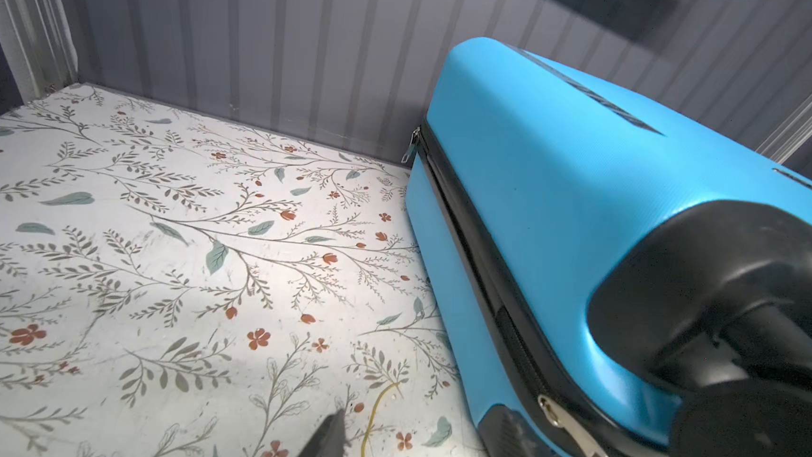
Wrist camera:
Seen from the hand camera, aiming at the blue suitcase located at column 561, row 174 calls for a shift up.
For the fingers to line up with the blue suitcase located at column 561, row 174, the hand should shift 7.5cm right.
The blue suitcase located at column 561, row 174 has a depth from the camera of 16.5cm.
